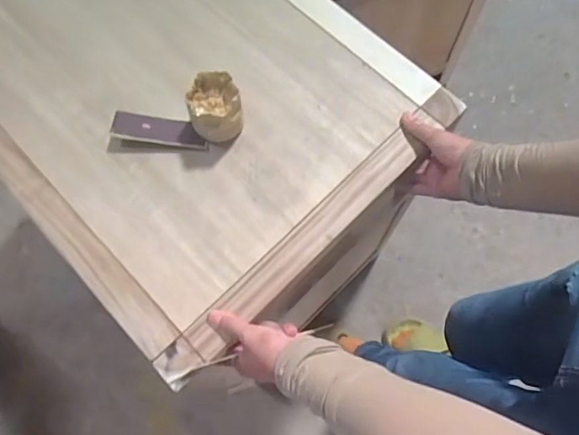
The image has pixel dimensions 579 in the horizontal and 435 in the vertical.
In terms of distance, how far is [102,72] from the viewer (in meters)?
0.58

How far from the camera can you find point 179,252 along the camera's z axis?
20.23 inches

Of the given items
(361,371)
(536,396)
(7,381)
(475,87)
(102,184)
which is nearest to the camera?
(361,371)

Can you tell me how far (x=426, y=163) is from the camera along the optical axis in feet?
1.88

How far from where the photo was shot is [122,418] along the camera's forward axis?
109.8cm

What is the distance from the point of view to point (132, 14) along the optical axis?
1.998ft

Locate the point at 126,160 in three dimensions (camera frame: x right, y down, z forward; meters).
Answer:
(-0.188, -0.066, 0.545)

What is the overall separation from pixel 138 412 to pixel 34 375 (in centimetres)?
28.1

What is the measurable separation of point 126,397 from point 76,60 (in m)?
0.81

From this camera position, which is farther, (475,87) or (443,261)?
(475,87)

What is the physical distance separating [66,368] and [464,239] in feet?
3.47

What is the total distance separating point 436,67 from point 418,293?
0.60 meters

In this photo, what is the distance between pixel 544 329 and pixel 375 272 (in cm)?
65.4

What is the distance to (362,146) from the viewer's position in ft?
1.81

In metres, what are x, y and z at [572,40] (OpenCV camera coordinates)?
(0.915, -0.574, 1.532)

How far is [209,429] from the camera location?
43.30 inches

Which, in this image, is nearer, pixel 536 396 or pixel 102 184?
pixel 536 396

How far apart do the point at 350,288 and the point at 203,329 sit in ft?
2.47

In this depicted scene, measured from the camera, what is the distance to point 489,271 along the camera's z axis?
125.2 centimetres

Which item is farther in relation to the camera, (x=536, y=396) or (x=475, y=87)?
(x=475, y=87)

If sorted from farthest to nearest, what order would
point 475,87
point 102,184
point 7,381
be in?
1. point 475,87
2. point 7,381
3. point 102,184

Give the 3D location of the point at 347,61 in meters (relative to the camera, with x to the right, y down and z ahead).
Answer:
(0.072, -0.193, 0.585)

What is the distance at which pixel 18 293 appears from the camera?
3.707 ft
